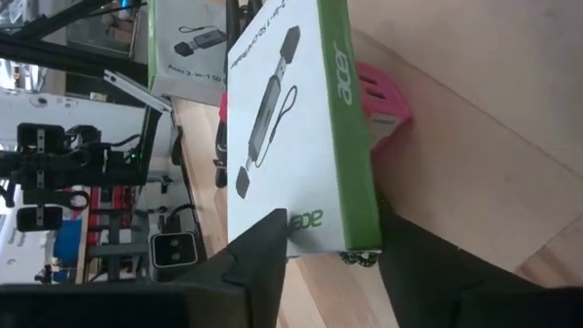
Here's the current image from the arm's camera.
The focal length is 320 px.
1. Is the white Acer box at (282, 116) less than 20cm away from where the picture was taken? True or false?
True.
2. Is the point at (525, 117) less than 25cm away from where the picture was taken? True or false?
True.
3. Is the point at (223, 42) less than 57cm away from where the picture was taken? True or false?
True.
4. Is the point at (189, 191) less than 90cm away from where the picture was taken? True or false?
True.
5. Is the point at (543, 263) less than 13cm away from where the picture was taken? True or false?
True.
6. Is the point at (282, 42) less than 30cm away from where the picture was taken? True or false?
True.
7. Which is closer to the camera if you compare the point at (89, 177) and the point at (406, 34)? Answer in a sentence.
The nearer one is the point at (406, 34).
